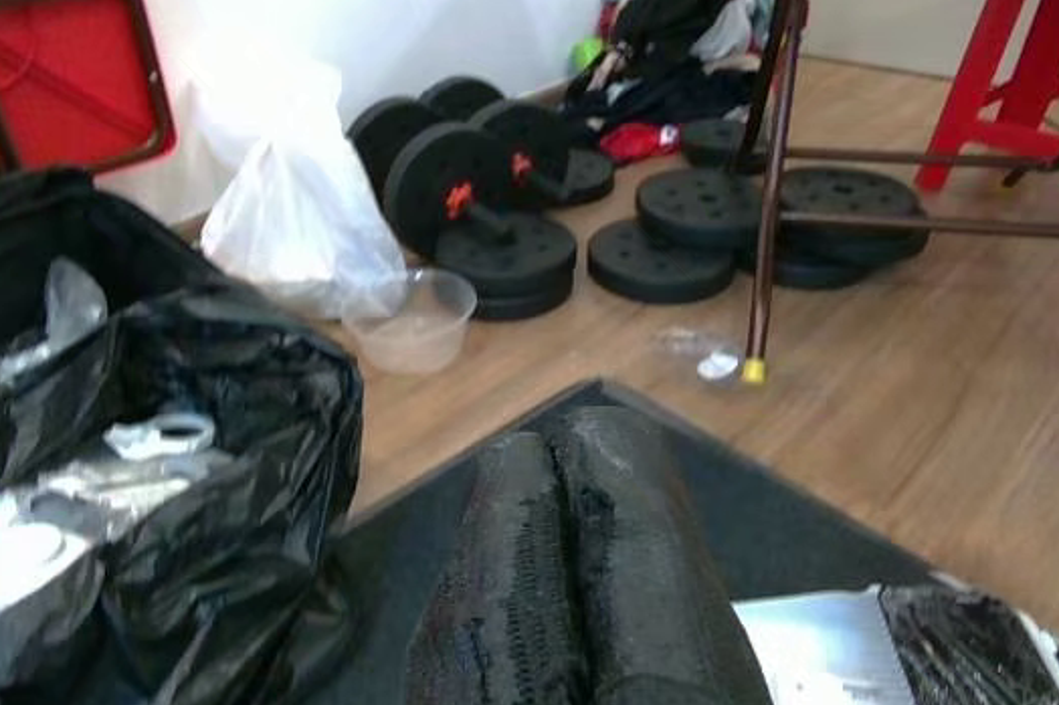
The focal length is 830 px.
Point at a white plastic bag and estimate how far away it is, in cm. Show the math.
Pixel: (298, 227)
Endpoints: (214, 205), (356, 156)
Size in the image = sqrt((356 - 214)^2 + (205 - 156)^2) = 150 px
Real size ≈ 20.0 cm
Distance from the camera = focal length * real size / size in the image = 830 * 20.0 / 150 = 110.7 cm
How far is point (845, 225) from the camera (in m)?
1.022
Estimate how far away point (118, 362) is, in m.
0.717
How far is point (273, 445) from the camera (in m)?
0.627
